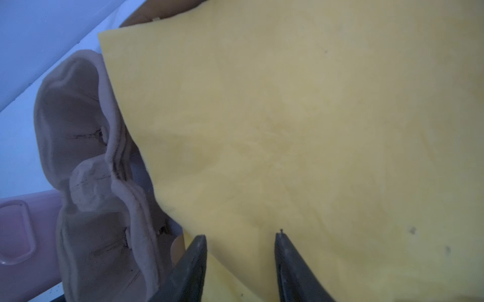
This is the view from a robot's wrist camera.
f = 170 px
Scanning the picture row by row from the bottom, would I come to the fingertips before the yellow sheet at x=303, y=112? yes
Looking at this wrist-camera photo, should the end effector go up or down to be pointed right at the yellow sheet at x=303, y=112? up
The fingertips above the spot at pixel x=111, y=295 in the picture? yes
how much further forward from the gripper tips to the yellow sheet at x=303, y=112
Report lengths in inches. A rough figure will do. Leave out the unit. 2
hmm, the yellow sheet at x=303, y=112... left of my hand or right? right
